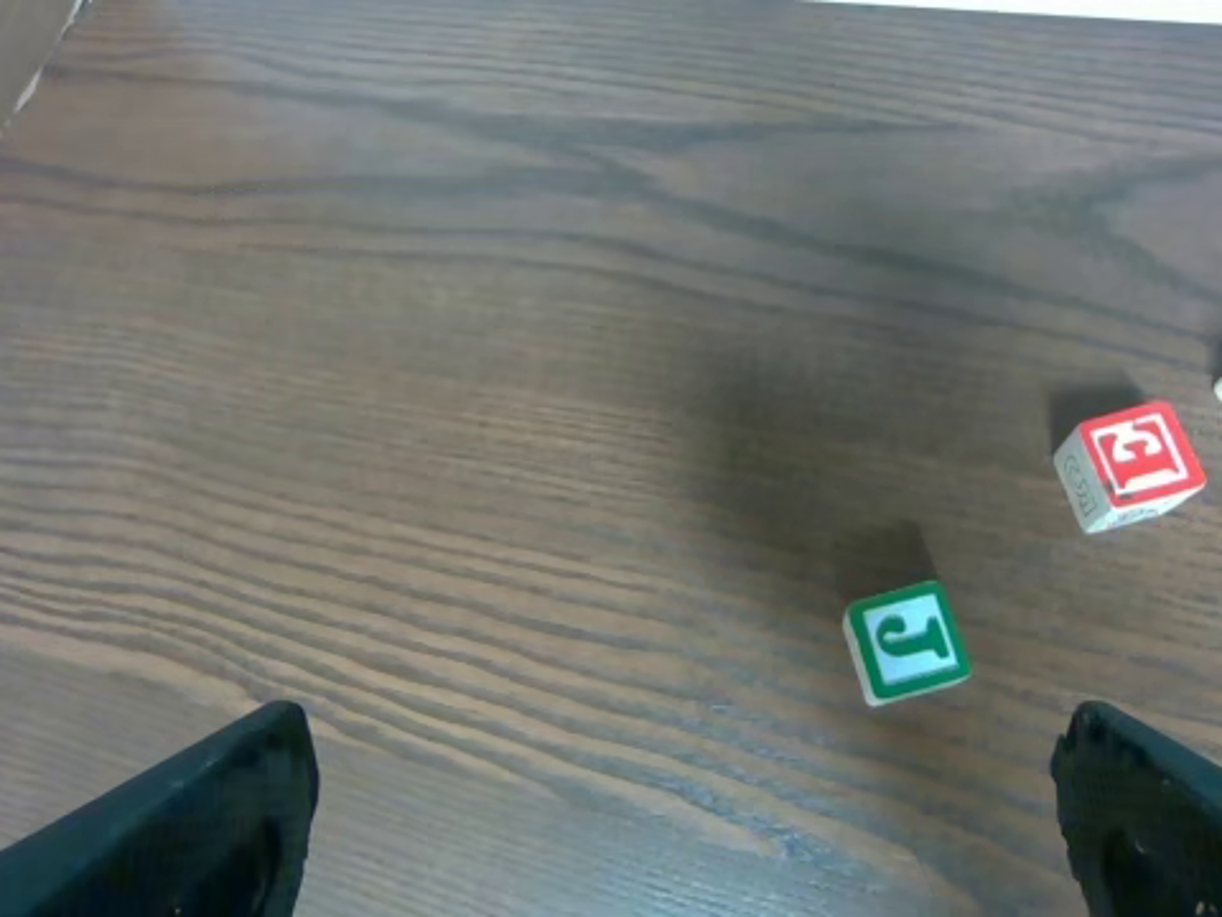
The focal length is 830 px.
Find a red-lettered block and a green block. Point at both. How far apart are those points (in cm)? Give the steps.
Red-lettered block: pixel (1126, 459), depth ~ 25.7 cm
Green block: pixel (902, 627), depth ~ 24.9 cm
Difference across the image ~ 8.8 cm
Depth difference = 25.7 - 24.9 = 0.8 cm
Straight-line distance = sqrt(difference across the image**2 + depth difference**2) = sqrt(8.8**2 + 0.8**2) = 8.8 cm
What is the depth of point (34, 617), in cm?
32.8
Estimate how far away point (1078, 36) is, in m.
0.35
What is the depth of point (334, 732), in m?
0.29
